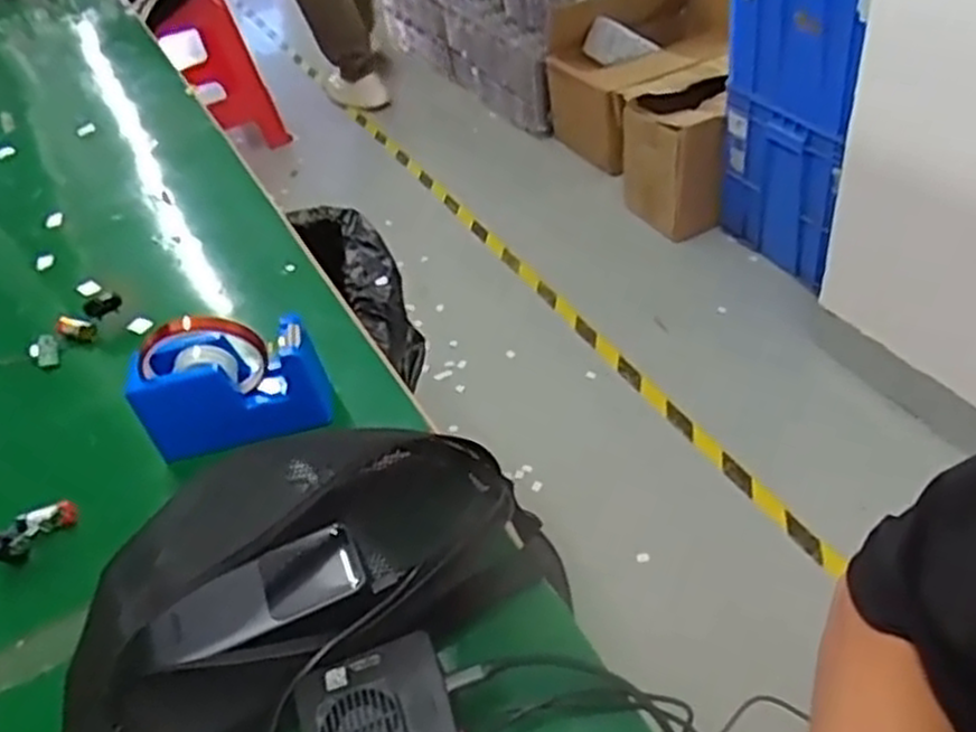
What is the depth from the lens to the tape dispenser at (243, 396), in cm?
62.9
